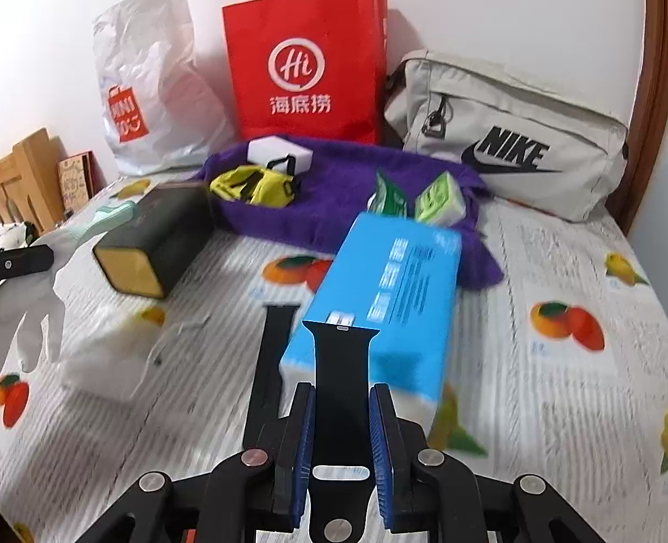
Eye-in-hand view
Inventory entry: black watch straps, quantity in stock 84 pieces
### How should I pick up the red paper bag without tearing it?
Lift it gently, supporting the bottom

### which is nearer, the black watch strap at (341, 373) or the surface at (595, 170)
black watch strap at (341, 373)

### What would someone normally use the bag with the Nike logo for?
It is normally used for carrying personal belongings.

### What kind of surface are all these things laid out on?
A white cloth printed with fruit and text

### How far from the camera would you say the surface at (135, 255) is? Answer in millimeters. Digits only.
256

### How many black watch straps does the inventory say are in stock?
The inventory lists 84 pieces in stock.

